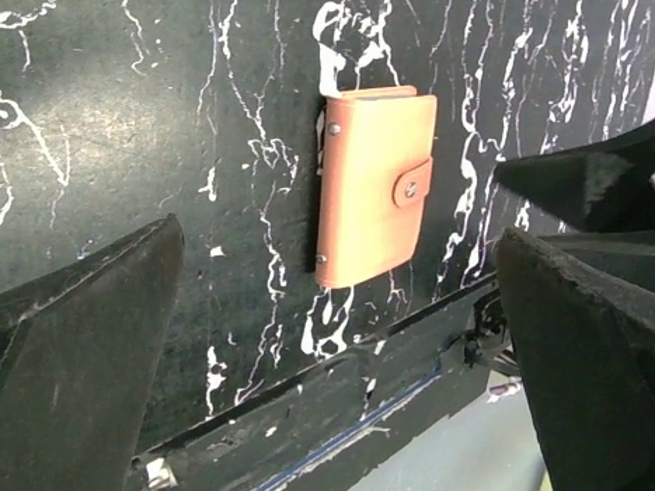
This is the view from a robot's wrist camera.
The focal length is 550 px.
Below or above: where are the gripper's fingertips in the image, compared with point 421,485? above
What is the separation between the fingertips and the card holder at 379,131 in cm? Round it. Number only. 14
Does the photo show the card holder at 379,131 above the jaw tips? yes
